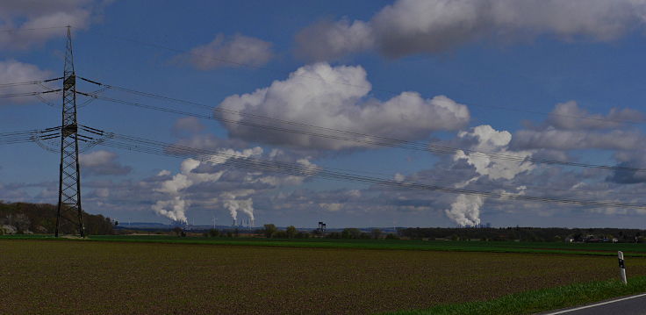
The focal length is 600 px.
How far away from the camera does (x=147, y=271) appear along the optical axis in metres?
38.7

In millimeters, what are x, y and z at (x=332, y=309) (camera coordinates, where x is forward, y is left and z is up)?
(20422, -316, -5209)

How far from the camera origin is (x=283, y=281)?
3181cm

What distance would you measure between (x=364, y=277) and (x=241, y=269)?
10651 millimetres

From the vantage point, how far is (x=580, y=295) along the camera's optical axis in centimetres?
2228

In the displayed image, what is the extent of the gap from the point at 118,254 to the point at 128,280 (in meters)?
33.1

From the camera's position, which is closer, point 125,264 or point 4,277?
point 4,277

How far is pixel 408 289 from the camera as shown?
88.5 feet

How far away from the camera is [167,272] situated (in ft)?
125

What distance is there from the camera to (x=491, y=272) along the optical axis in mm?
39375

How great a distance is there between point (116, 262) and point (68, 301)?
26.5 meters

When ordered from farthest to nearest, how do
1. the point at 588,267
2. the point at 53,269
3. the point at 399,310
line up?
the point at 588,267
the point at 53,269
the point at 399,310

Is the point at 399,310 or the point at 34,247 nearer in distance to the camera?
the point at 399,310

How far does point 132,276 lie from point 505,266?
2842 centimetres

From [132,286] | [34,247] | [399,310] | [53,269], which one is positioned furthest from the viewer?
[34,247]

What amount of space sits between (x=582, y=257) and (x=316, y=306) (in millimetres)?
57483

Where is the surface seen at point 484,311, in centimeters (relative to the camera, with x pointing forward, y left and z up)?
(1819, -495, -472)

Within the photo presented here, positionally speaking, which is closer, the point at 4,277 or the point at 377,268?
the point at 4,277

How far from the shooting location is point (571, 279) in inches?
1320

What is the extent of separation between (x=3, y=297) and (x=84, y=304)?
16.6 ft

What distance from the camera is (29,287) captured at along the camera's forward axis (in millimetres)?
28453

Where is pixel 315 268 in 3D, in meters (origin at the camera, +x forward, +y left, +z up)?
(42.84, 0.54, -7.96)

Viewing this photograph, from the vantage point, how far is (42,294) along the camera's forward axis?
83.5 ft
